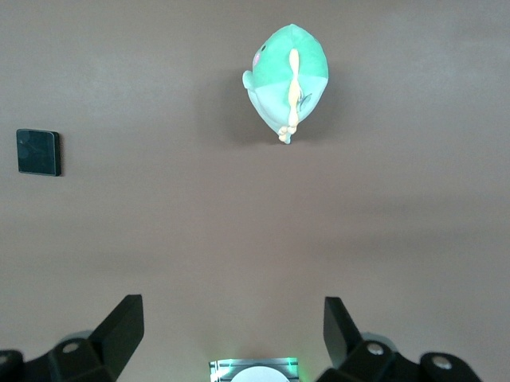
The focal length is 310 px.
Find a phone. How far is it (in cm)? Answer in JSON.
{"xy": [39, 152], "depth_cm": 57.8}
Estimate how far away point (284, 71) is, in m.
0.385
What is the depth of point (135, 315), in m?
0.143
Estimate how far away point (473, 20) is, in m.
0.532
